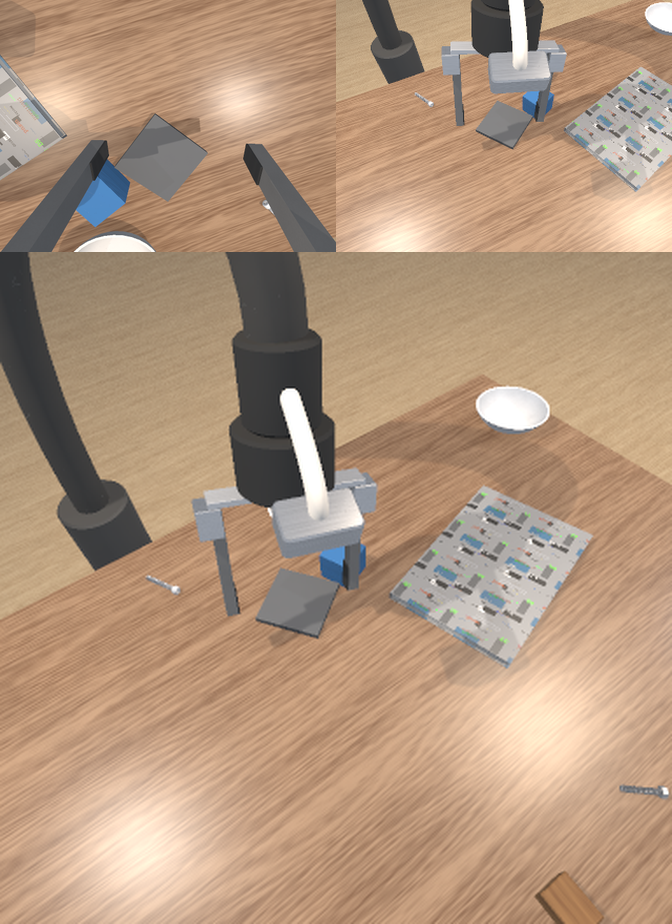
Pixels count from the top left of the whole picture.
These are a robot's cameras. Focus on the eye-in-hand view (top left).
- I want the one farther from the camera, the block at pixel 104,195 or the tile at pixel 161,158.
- The tile, I'd say.
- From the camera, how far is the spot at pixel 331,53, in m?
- Around 0.21 metres.
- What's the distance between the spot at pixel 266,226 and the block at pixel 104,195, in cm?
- Looks like 21 centimetres.
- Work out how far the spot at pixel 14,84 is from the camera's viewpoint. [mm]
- Its depth is about 182 millimetres.
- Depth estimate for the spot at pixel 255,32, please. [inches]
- The depth is 8 inches.
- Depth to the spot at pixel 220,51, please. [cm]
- Maybe 20 centimetres.
